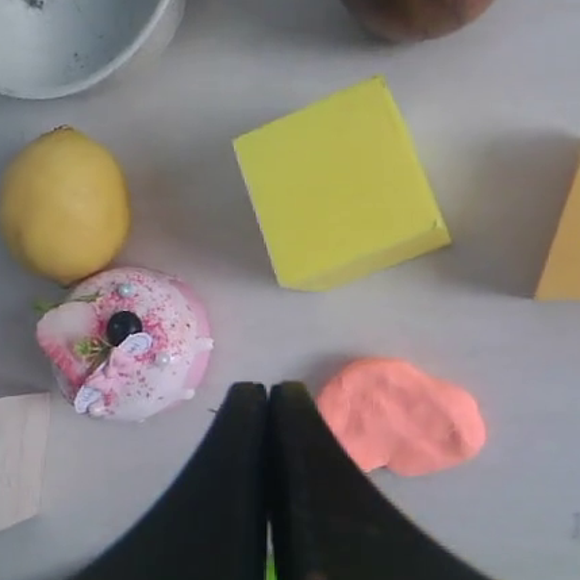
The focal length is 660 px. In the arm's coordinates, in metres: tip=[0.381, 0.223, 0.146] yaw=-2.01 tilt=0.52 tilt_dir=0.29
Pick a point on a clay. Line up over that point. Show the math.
Clay: pixel (403, 421)
Where the gripper would land: (403, 335)
Offset right in the image ≈ 0.002 m
Offset up in the image ≈ -0.033 m
Image right, in the arm's axes = (cos(yaw), sin(yaw)) = (cos(-2.01), sin(-2.01)) = (-0.425, -0.905)
Image up, in the arm's axes = (-sin(yaw), cos(yaw)) = (0.905, -0.425)
Move = offset right × image right + offset up × image up = 0.002 × (-0.425, -0.905) + (-0.033) × (0.905, -0.425) = (-0.031, 0.012) m
Target = tip + move = (0.381, 0.223) + (-0.031, 0.012) = (0.350, 0.235) m
Distance to move = √((-0.031)² + 0.012²) = 0.033 m
Lined up already (within 0.02 m)? 0.033 ≥ 0.02, so no
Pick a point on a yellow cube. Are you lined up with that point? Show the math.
Yellow cube: pixel (342, 199)
Where the gripper would land: (403, 335)
Offset right in the image ≈ -0.015 m
Offset up in the image ≈ 0.054 m
Image right, in the arm's axes = (cos(yaw), sin(yaw)) = (cos(-2.01), sin(-2.01)) = (-0.425, -0.905)
Image up, in the arm's axes = (-sin(yaw), cos(yaw)) = (0.905, -0.425)
Move = offset right × image right + offset up × image up = -0.015 × (-0.425, -0.905) + 0.054 × (0.905, -0.425) = (0.055, -0.009) m
Target = tip + move = (0.381, 0.223) + (0.055, -0.009) = (0.436, 0.214) m
Distance to move = √(0.055² + (-0.009)²) = 0.056 m
Lined up (within 0.02 m)? 0.056 ≥ 0.02, so no
